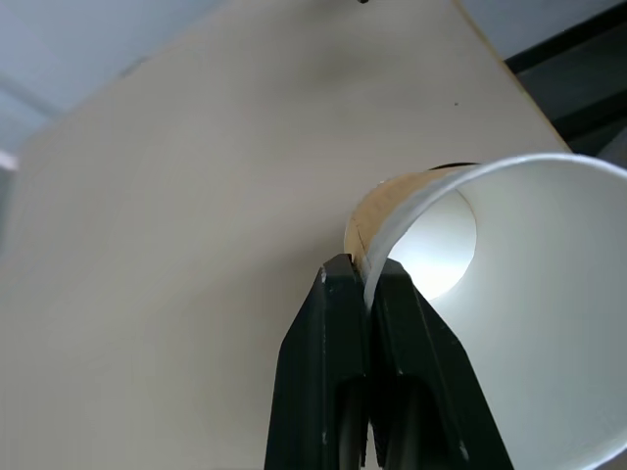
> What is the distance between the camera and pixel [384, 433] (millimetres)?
around 64 mm
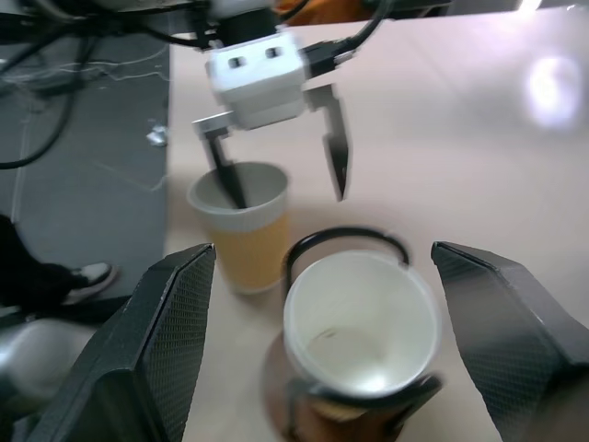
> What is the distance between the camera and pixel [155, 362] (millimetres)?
around 62 mm
